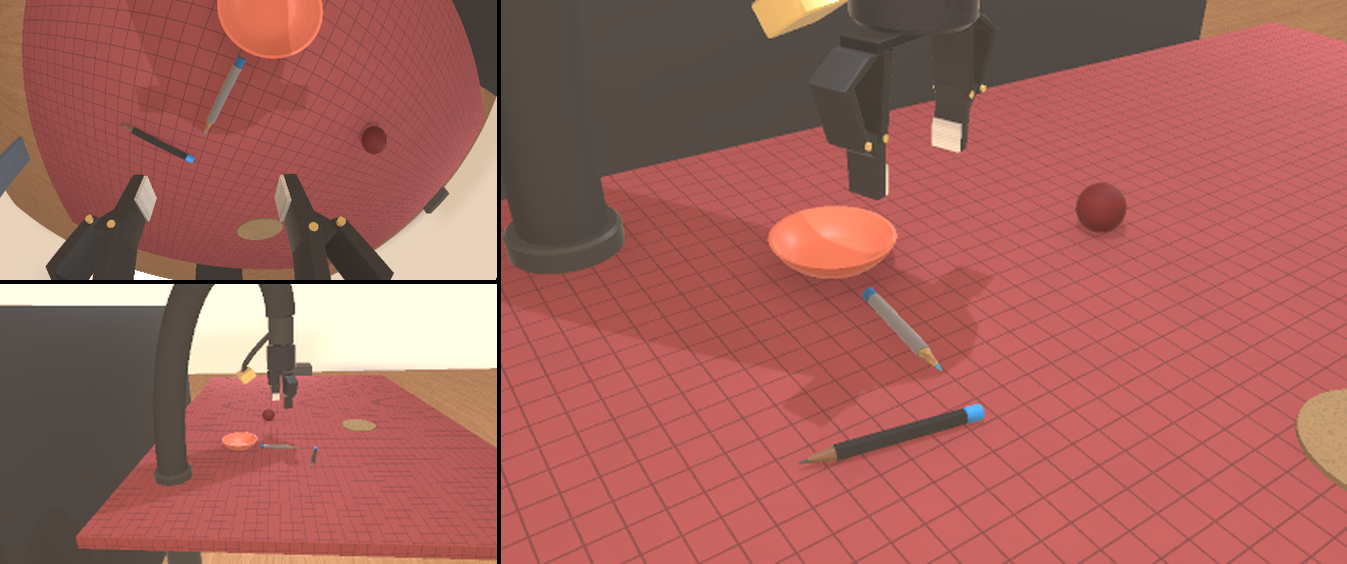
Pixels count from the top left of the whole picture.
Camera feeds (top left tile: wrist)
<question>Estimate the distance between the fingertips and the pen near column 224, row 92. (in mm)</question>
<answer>The gap is 121mm.</answer>
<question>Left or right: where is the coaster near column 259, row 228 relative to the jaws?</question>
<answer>Easy: right.</answer>
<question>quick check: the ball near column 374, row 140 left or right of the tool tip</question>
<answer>right</answer>
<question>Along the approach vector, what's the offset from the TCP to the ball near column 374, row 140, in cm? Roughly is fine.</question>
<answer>9cm ahead.</answer>
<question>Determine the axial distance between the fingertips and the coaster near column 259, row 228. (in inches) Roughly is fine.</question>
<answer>About 5in.</answer>
